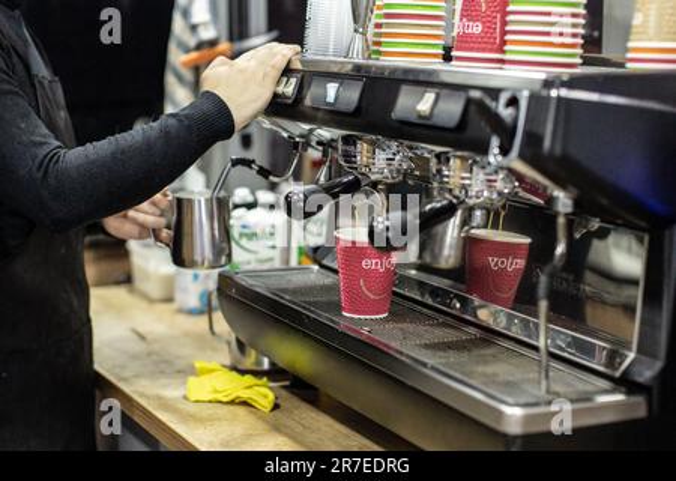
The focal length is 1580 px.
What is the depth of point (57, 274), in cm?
243.1
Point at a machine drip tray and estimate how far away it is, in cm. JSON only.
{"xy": [427, 352], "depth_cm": 197.3}
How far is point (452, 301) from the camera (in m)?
2.135
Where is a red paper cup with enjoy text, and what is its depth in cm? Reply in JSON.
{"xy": [364, 275], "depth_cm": 210.0}
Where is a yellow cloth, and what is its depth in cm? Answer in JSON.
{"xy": [229, 387], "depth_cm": 231.6}
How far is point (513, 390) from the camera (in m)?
1.847
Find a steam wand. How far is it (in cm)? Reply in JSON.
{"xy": [546, 284], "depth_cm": 181.4}
